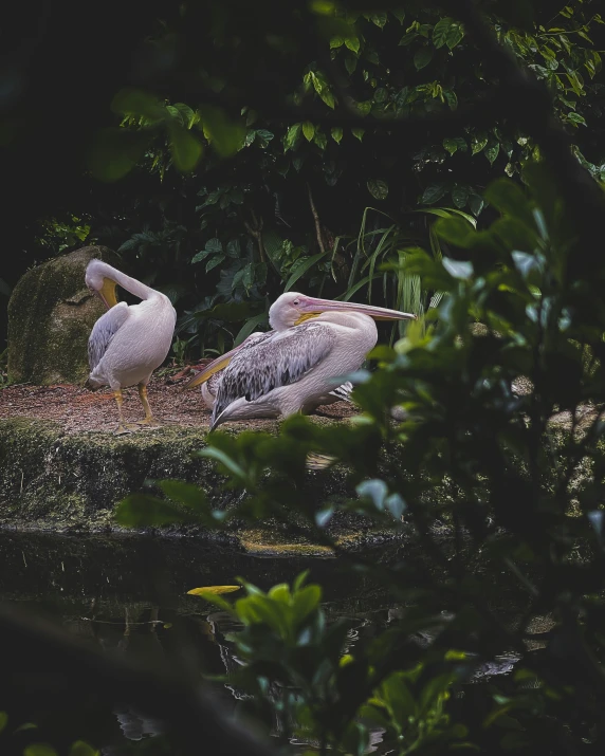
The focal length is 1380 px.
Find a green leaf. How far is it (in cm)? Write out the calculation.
Position in the image: (147, 512)
Opposite edges: (115, 510), (189, 516)
Span in the image = √((189 - 115)² + (516 - 510)²) = 74 px
Real span ≈ 10.9 cm
Distance from the camera = focal length × real span / span in the image = 1380 × 10.9 / 74 = 203.3 cm
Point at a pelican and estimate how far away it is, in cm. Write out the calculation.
Position in the image: (294, 357)
Opposite edges: (214, 404), (408, 313)
Span in the image = √((408 - 214)² + (404 - 313)²) = 214 px
Real span ≈ 66.0 cm
Distance from the camera = focal length × real span / span in the image = 1380 × 66.0 / 214 = 425.6 cm
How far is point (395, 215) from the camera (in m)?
5.28
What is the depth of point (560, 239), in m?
1.99
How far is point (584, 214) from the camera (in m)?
1.91
